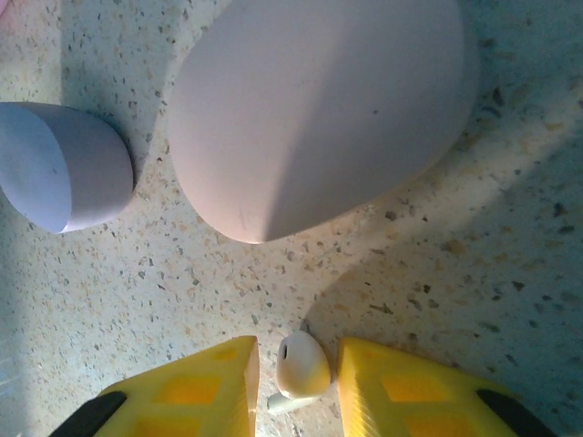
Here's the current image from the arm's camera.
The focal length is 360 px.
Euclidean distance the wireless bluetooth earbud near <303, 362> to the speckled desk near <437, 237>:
2 inches
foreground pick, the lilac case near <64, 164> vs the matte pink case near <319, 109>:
The matte pink case
